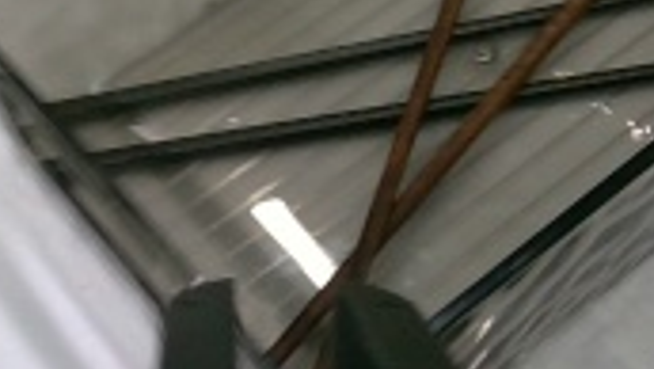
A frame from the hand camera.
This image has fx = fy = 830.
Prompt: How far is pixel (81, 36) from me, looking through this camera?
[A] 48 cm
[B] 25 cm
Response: B

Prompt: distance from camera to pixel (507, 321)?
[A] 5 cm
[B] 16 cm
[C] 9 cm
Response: B

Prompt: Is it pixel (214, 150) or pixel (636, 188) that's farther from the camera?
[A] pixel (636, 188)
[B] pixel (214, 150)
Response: B

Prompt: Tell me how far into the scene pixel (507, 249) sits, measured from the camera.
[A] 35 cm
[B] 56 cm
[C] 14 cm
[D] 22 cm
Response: D

